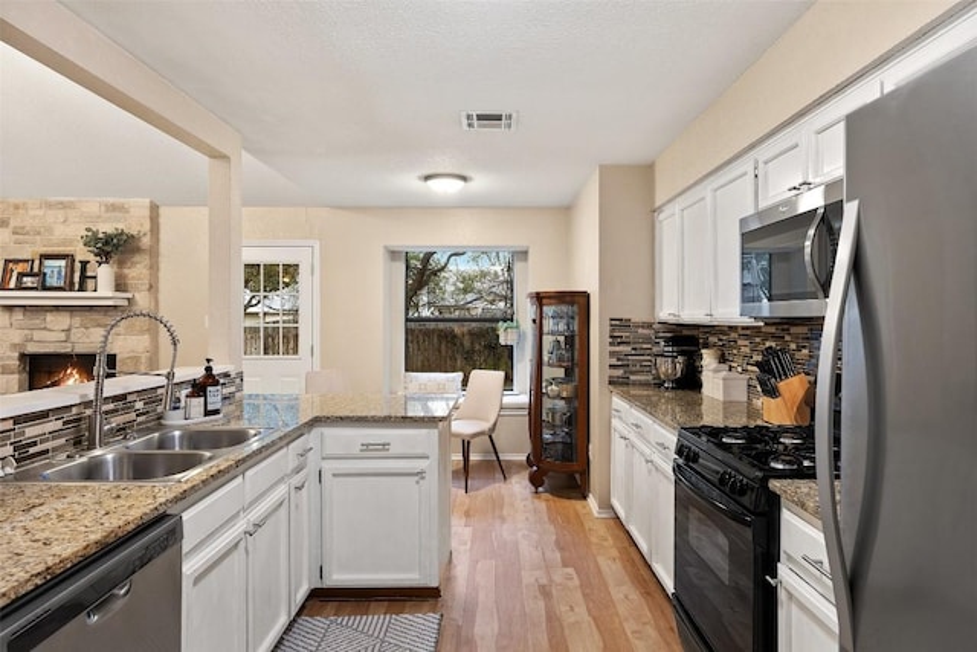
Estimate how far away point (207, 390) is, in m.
2.587
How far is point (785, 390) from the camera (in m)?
2.471
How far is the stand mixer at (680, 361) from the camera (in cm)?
395.3
